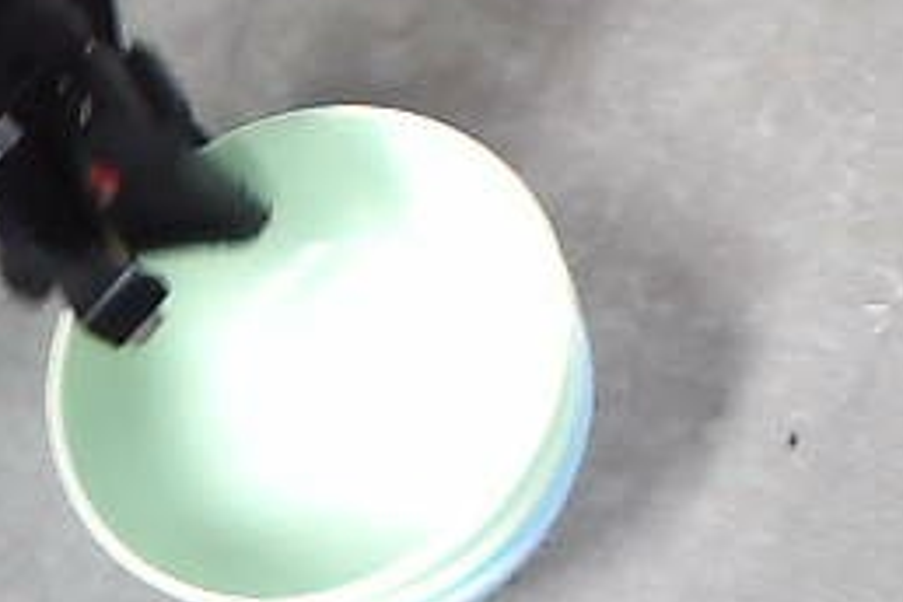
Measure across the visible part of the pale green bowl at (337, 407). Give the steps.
Real size: about 13.6 cm
Edges: (147, 575), (501, 165)
Size in pixels = sqrt((501 - 147)^2 + (575 - 165)^2) = 542 px
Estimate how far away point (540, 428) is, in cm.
38.4
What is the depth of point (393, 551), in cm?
42.5
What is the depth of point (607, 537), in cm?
45.6
